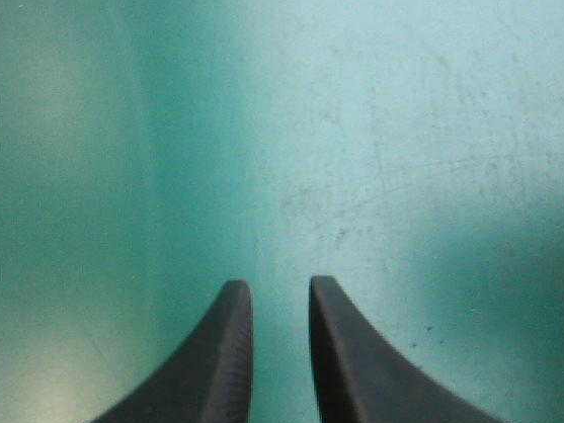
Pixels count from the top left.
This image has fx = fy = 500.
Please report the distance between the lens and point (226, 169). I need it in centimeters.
33 centimeters

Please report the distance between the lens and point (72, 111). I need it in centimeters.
33 centimeters

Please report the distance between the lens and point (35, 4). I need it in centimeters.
35 centimeters

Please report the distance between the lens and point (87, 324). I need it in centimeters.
31 centimeters

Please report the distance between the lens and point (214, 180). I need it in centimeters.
32 centimeters

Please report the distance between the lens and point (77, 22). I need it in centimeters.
35 centimeters

